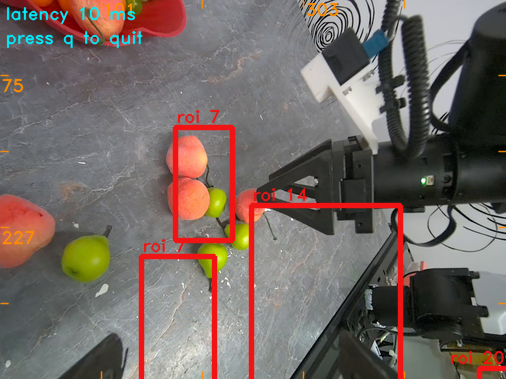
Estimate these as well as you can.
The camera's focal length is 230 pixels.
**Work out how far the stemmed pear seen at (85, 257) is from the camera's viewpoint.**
roughly 16.6 cm

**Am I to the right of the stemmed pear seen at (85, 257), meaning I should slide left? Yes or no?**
yes

